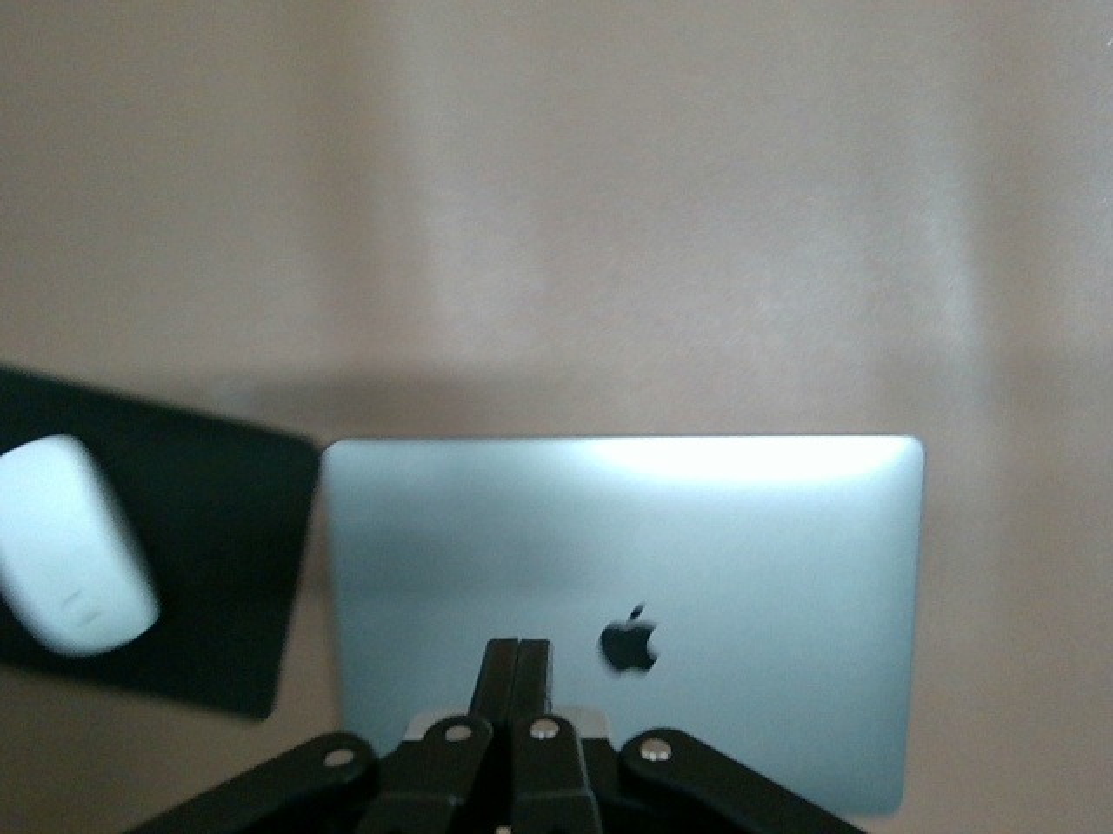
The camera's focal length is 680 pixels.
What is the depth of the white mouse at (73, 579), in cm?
34.3
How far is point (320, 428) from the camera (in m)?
0.343
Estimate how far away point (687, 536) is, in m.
0.347
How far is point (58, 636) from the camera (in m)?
0.337
